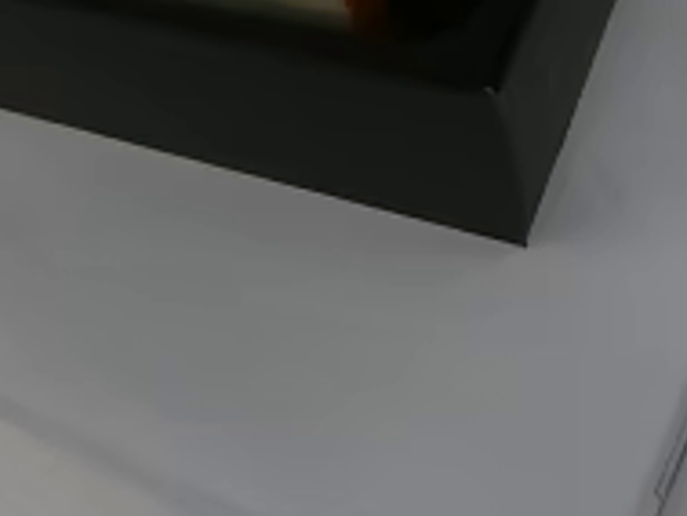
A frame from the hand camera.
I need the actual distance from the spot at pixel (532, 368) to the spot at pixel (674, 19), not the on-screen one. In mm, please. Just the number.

93

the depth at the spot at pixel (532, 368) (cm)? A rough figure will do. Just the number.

25

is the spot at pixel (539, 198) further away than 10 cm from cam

yep

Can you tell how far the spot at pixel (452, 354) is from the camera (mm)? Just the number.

260

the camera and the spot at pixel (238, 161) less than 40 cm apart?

yep

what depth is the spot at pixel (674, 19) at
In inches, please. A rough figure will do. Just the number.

11

